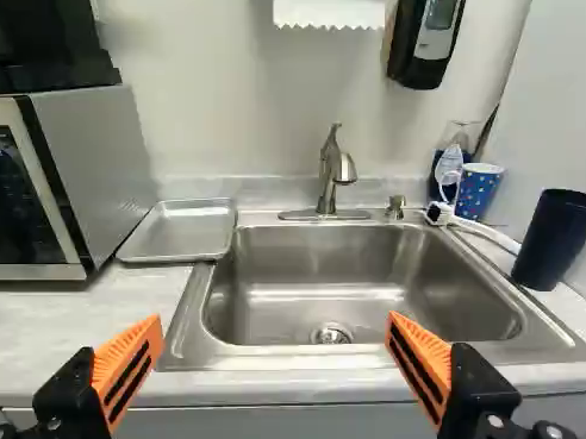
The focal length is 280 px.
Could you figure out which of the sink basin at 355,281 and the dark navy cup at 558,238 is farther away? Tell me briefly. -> The sink basin.
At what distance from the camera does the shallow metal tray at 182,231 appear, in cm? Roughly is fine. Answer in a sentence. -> I'd estimate 71 cm.
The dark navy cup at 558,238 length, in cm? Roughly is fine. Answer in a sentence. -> I'd guess 18 cm.
